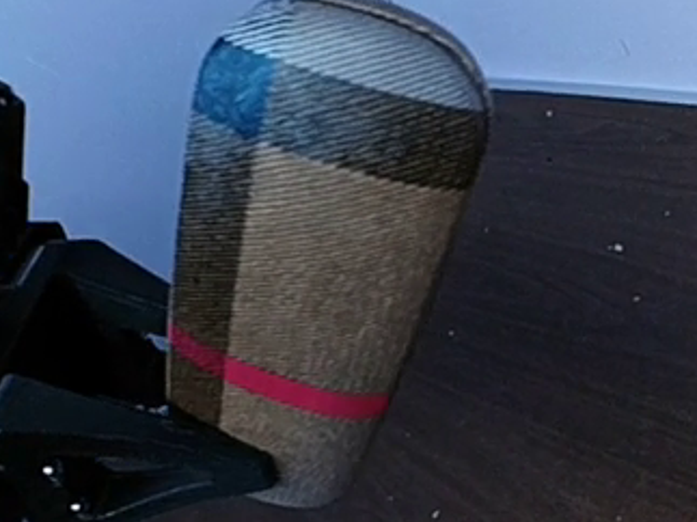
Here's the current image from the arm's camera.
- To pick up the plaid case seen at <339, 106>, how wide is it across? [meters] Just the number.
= 0.059
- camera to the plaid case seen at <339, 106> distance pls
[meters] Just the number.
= 0.134
